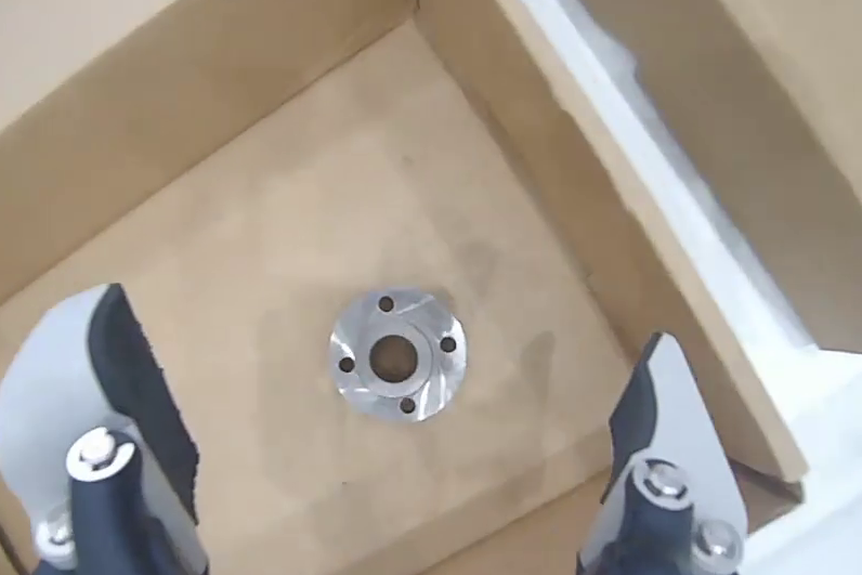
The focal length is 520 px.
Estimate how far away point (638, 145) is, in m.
0.20
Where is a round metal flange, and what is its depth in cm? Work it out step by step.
Position in the image: (395, 345)
Edge pixels: (329, 355), (466, 355)
Size in pixels = 466 - 329 = 137 px
Physical size ≈ 5.6 cm
Distance = focal length · physical size / size in pixels = 520 · 5.6 / 137 = 21.3 cm
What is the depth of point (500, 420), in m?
0.21
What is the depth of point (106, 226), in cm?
22.7
